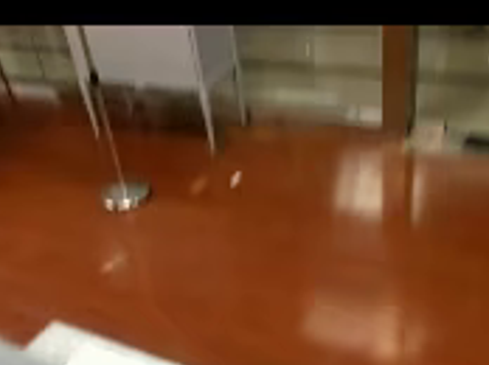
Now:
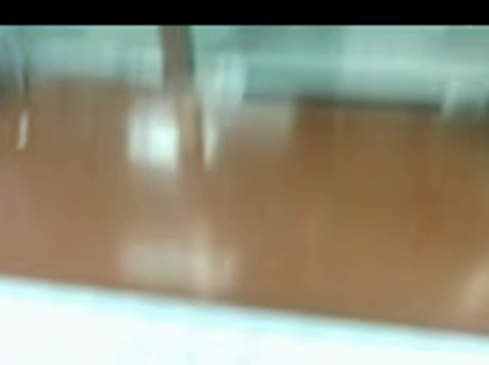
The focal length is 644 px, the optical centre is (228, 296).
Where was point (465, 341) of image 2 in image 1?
out of view
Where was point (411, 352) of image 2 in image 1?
out of view
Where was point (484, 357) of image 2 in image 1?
out of view
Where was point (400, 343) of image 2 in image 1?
out of view
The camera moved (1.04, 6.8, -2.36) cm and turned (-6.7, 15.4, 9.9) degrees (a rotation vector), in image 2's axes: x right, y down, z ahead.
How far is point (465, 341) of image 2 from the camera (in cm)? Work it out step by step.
In image 1: out of view, so can't triangulate
Depth ~ 85.4 cm
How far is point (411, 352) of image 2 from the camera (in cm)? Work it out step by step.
In image 1: out of view, so can't triangulate
Depth ~ 85.1 cm
